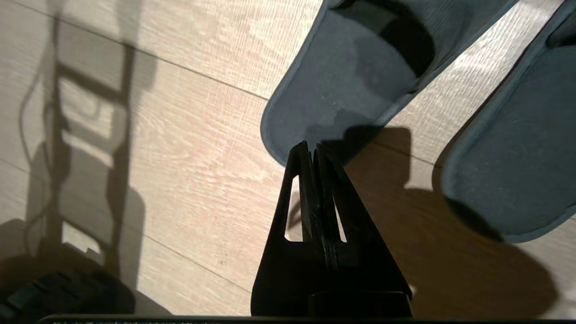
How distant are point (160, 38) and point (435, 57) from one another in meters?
0.227

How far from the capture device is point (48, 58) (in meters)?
0.304

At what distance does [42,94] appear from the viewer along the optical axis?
32.0 cm

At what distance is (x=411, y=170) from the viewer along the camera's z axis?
0.732ft

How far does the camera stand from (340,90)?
0.221 metres

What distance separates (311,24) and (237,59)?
6.7cm

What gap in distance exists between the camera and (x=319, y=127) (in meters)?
0.231

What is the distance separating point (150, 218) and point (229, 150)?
0.441 ft

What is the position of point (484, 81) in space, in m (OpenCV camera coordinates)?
(0.130, -0.054, 0.193)

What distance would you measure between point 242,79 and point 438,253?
215mm

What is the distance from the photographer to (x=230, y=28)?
23.7cm

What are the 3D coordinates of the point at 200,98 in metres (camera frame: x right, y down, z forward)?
(-0.081, -0.058, 0.262)

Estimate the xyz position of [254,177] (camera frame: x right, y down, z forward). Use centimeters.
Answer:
(-3.3, 1.4, 26.7)

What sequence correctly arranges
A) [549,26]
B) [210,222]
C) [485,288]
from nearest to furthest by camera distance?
[549,26]
[485,288]
[210,222]

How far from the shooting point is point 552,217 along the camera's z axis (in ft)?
0.642

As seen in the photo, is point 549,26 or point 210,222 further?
point 210,222

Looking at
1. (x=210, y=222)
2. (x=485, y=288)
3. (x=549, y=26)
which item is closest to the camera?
(x=549, y=26)

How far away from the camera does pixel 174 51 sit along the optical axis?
25.7 cm

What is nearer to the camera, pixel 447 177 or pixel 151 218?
pixel 447 177

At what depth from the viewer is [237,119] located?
10.10 inches

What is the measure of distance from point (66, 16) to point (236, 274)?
30.7 cm

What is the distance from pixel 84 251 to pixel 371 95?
1.291 feet

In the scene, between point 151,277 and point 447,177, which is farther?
point 151,277
